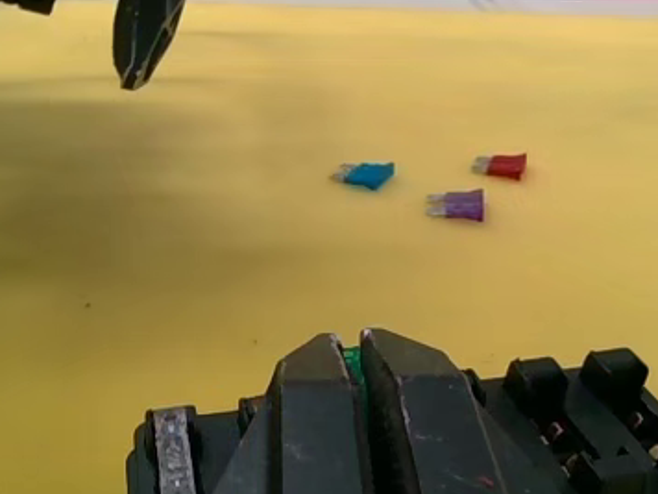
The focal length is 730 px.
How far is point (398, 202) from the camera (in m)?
0.243
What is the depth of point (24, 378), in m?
0.160
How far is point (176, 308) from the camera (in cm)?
18.5
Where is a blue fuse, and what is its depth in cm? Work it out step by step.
Location: (370, 176)
Opposite edges: (333, 176), (390, 176)
Size in the image = 390 - 333 = 57 px
True size: about 2.0 cm
Depth = focal length * true size / size in the image = 730 * 2.0 / 57 = 25.6 cm
